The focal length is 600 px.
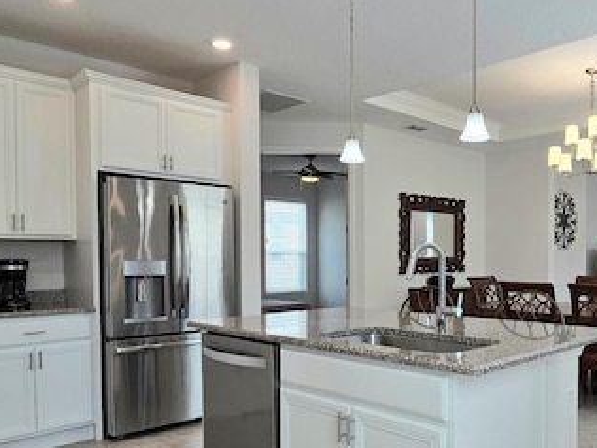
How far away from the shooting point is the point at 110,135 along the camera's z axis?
166 inches

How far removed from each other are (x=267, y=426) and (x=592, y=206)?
8.33m

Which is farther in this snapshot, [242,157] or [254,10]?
[242,157]

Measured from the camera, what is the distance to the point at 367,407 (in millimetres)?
1959

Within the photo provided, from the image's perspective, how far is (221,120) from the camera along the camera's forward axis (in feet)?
15.4

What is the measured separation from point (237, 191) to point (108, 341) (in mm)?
1370

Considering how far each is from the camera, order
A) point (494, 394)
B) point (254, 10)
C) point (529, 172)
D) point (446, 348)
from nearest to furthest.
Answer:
point (494, 394)
point (446, 348)
point (254, 10)
point (529, 172)

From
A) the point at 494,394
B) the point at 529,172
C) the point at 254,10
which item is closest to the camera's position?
the point at 494,394

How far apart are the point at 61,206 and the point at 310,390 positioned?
2581mm

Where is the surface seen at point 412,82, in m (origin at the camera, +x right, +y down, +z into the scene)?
(0.93, -1.11, 4.87)

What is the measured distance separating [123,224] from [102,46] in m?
1.25

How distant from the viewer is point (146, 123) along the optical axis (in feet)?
14.3

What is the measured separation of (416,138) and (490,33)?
3027mm

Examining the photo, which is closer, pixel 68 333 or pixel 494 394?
pixel 494 394

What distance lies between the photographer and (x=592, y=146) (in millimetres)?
4796

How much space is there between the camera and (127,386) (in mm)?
4019

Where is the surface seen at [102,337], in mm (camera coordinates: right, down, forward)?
(-1208, 741, 4068)

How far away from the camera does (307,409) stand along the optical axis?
2.24m

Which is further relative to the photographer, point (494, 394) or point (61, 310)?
point (61, 310)

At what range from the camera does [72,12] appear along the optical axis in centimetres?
395

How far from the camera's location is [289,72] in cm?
481

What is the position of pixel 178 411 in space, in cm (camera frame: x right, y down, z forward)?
(-79, 128, 420)

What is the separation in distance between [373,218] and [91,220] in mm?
3005
